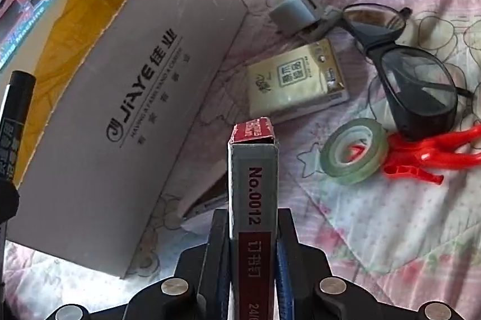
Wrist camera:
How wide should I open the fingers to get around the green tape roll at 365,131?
4.7 cm, roughly.
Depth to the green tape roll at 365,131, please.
It's roughly 22.2 cm from the lens.
